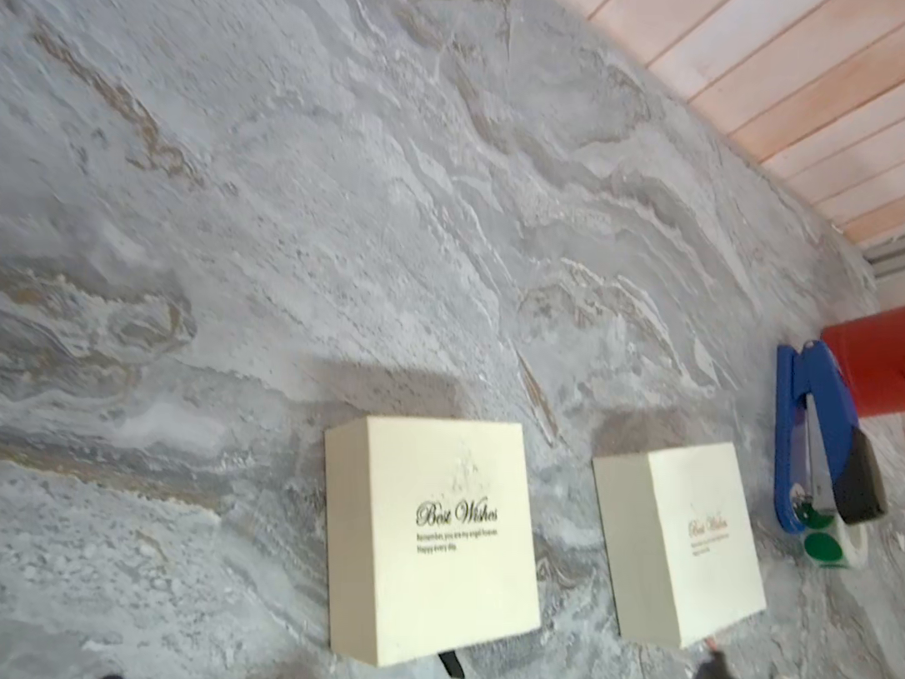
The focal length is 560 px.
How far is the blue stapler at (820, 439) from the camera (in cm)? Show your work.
Actual size ≈ 13.6 cm
Edge pixels: (807, 344), (832, 522)
Size in the image = √((832 − 807)² + (522 − 344)²) = 180 px
Depth = focal length × actual size / size in the image = 560 × 13.6 / 180 = 42.3 cm
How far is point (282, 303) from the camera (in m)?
0.23
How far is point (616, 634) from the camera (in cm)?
29.9
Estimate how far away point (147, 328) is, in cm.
19.8
